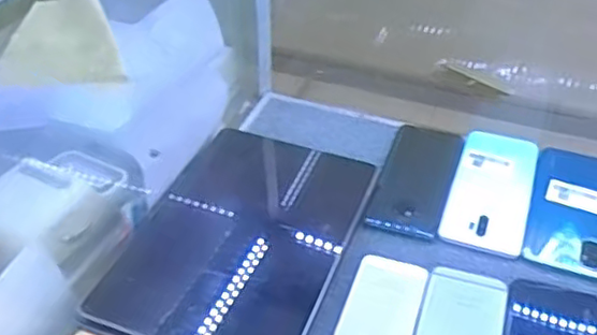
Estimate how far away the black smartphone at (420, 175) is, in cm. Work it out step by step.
Edge pixels: (430, 128), (397, 233)
Actual span across the line of sight ≈ 11.1 cm
Span in pixels = √((430 − 397)² + (233 − 128)²) = 110 px
Focal length ≈ 670 px
Distance from the camera = focal length × actual span ÷ span in pixels = 670 × 11.1 ÷ 110 = 67.6 cm
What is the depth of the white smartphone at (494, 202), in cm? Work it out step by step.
Edge pixels: (505, 136), (477, 249)
Actual span across the line of sight ≈ 11.5 cm
Span in pixels = √((505 − 477)² + (249 − 136)²) = 116 px
Distance from the camera = focal length × actual span ÷ span in pixels = 670 × 11.5 ÷ 116 = 66.4 cm
